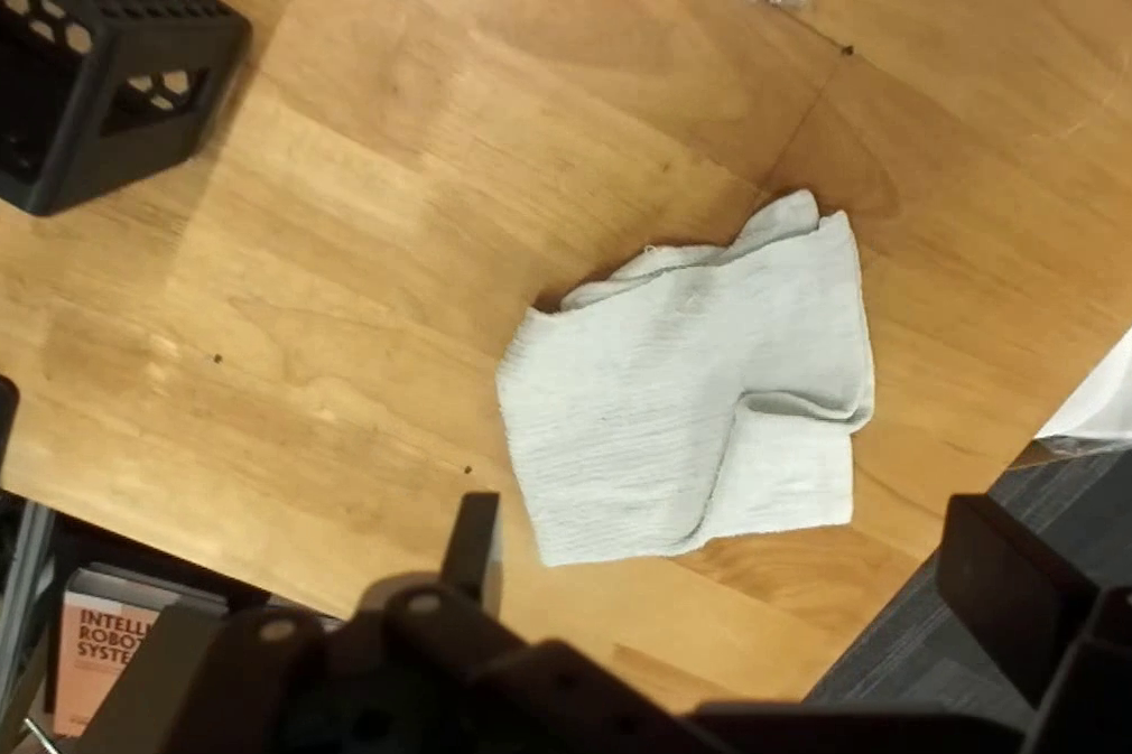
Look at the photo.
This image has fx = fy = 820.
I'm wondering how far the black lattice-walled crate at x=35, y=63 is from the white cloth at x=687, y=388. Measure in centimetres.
36.2 centimetres
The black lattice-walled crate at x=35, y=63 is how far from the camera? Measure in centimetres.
38.8 centimetres
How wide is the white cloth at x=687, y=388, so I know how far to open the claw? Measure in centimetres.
20.7 centimetres
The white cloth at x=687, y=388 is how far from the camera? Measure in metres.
0.468 metres
